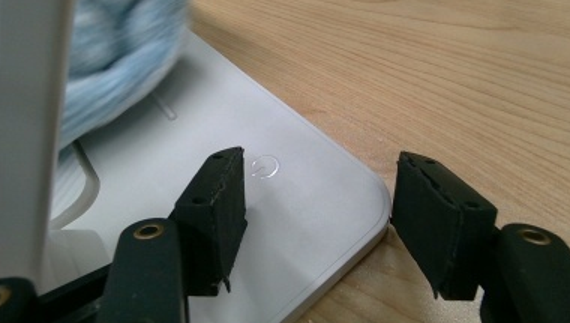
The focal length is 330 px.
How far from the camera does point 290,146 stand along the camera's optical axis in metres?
0.116

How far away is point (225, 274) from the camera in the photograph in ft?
0.237

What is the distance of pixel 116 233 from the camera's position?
11.0 cm

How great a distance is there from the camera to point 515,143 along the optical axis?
12.2 cm

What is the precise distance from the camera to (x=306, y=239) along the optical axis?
9.3cm

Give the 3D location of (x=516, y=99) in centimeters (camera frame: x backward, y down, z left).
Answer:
(-13.3, -2.6, -9.7)

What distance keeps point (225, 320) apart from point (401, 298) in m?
0.053

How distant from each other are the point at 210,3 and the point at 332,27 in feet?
0.297

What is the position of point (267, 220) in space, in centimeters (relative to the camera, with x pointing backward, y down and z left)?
(-9.9, 1.8, 0.5)

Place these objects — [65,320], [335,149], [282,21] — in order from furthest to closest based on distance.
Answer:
[282,21] > [335,149] > [65,320]

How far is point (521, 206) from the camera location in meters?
0.108

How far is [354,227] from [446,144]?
0.200 ft

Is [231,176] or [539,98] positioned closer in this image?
[231,176]

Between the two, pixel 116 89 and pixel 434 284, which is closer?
pixel 434 284

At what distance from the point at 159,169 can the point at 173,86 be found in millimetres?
53

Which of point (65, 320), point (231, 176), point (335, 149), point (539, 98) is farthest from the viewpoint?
point (539, 98)

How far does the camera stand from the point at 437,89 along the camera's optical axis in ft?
0.471

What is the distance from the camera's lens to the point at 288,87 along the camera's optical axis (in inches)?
6.31

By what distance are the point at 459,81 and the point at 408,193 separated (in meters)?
0.088

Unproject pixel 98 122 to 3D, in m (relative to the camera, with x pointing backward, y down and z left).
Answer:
(-0.136, -0.016, 0.077)

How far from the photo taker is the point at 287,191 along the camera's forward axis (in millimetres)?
103

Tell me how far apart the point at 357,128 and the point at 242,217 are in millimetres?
69

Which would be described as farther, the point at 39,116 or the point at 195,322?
the point at 195,322
